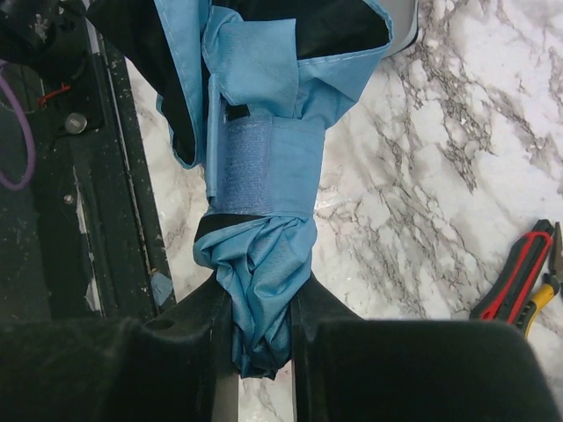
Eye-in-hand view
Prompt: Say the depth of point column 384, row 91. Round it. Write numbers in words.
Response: Forty-four centimetres.

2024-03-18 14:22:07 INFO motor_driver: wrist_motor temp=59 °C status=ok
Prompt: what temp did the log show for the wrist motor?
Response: 59 °C

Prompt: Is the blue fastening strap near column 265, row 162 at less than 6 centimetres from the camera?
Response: No.

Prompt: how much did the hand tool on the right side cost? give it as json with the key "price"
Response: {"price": "can't tell from the photo"}

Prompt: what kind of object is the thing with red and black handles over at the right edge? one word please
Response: pliers

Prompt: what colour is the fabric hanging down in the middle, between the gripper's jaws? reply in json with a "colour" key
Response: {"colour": "light blue and black"}

